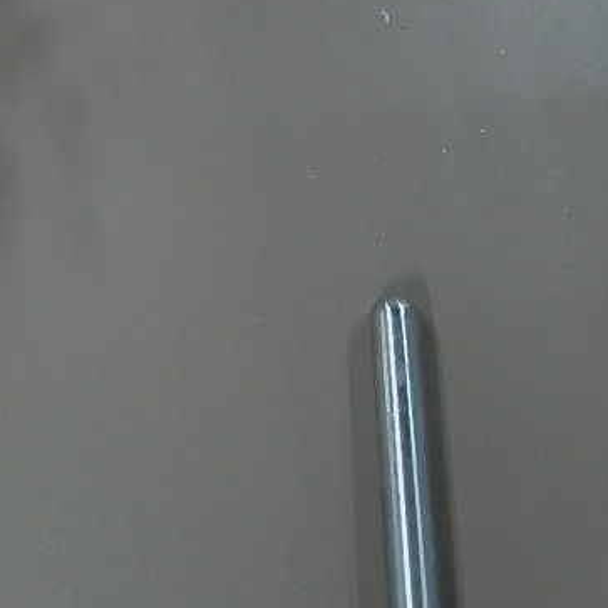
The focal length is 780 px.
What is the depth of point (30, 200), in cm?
39.7
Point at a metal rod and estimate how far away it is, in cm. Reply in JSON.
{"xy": [399, 374], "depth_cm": 37.9}
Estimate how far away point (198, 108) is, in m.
0.416
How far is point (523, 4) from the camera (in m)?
0.449
